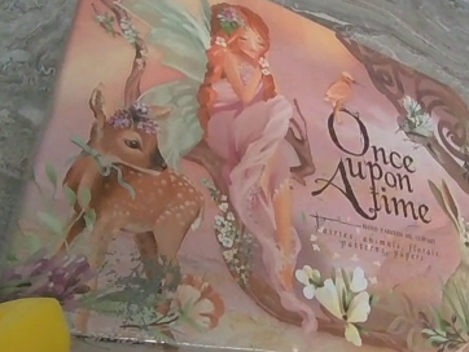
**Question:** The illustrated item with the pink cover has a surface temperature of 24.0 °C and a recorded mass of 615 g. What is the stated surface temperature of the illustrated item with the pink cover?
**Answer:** 24.0 °C

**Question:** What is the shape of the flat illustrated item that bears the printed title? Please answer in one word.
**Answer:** Rectangular

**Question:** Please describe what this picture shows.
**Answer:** The picture shows a pink illustrated cover titled "Once upon A time", with a winged fairy, a spotted fawn and flowers, lying on a grey streaked surface with a yellow object at the lower left corner.

**Question:** Tell me how much farther the gripper must advance to line up with the pink box located at (266, 162). [cm] Roughly is fine.
**Answer:** approximately 12 cm

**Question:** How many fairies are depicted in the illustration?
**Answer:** One fairy

